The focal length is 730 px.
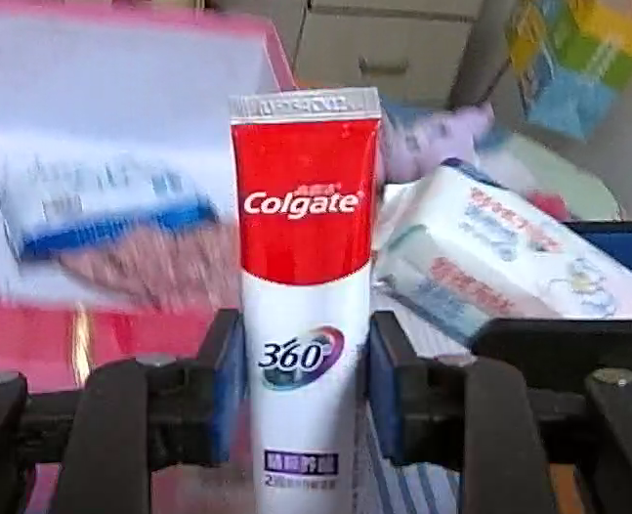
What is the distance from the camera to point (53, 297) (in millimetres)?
393

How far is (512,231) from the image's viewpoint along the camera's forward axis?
6.69 inches

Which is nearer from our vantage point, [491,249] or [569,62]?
[491,249]

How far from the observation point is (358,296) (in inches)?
5.91

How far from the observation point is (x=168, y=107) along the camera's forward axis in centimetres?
49.2

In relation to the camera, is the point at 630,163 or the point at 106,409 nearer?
the point at 106,409

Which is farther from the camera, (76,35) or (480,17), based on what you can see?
(480,17)

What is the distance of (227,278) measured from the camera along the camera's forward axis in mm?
408

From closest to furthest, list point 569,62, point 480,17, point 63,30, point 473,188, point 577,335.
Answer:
point 577,335 < point 473,188 < point 63,30 < point 569,62 < point 480,17

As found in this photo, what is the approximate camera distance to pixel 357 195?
145 mm

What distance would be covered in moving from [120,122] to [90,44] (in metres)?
0.064

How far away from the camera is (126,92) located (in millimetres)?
478

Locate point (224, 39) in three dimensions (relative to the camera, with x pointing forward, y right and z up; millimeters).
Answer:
(464, -61, 142)

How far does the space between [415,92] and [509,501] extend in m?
1.393

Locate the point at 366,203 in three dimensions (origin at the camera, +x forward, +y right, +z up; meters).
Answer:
(0.147, 0.010, 0.011)

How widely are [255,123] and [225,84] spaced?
1.186 ft

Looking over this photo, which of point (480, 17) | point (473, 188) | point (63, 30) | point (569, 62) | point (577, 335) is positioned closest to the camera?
point (577, 335)

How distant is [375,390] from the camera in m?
0.137

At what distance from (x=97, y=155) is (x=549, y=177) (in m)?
0.403

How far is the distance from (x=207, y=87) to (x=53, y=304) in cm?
18.8

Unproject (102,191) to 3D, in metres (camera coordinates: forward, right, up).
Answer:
(0.409, -0.123, 0.037)

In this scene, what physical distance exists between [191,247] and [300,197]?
0.903 feet

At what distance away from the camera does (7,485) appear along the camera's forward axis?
3.28 inches
